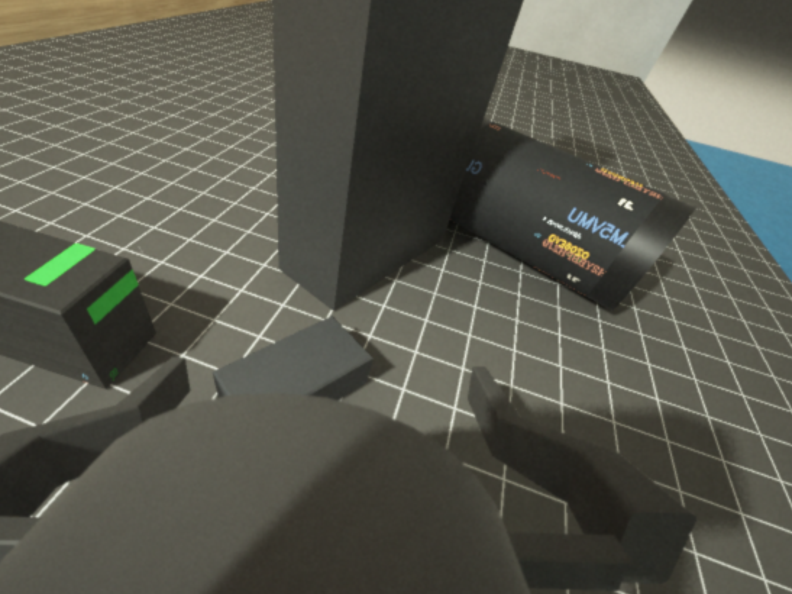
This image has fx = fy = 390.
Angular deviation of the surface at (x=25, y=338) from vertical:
0°
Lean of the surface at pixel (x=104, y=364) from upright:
0°
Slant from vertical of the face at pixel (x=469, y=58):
0°
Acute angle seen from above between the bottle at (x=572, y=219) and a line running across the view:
39°
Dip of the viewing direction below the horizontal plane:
41°
